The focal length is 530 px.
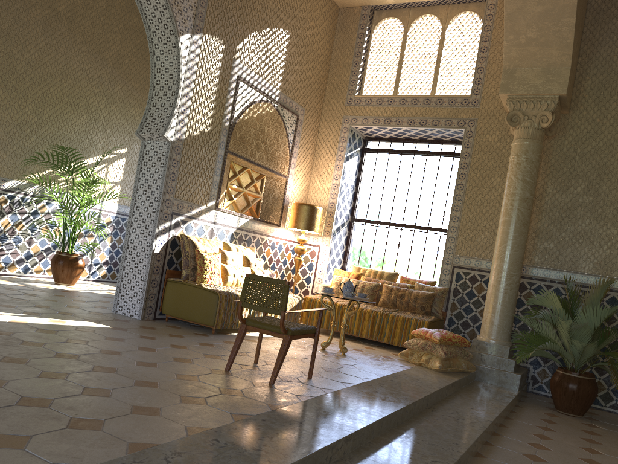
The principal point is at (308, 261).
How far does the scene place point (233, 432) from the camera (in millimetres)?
4308

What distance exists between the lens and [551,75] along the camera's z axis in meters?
10.0

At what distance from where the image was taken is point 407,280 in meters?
12.0

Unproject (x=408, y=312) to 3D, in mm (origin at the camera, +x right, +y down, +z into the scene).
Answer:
(2092, 1062, 11195)

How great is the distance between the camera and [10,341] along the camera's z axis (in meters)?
6.05

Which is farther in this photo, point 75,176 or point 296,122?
point 75,176

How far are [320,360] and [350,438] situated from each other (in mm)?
3406

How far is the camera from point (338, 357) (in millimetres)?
8855

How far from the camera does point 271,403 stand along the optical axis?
5341mm

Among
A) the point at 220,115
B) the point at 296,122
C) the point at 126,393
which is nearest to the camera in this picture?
the point at 126,393

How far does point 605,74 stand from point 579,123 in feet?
3.42

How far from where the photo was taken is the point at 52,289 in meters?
11.2

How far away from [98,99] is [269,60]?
5.15m

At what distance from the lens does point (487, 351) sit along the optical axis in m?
10.3

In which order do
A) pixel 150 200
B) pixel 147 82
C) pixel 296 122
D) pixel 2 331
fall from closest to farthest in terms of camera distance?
pixel 2 331 → pixel 150 200 → pixel 296 122 → pixel 147 82

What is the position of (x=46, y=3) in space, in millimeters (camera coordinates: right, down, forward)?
(-5966, -5863, 12130)

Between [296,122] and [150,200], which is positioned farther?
[296,122]

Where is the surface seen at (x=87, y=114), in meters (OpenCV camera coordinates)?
(-5.59, -3.72, 13.49)

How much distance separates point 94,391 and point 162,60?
6.49 metres

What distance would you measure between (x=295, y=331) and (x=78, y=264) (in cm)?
793

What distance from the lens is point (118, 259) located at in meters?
15.0

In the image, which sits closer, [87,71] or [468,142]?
[468,142]

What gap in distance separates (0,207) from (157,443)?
10265 mm
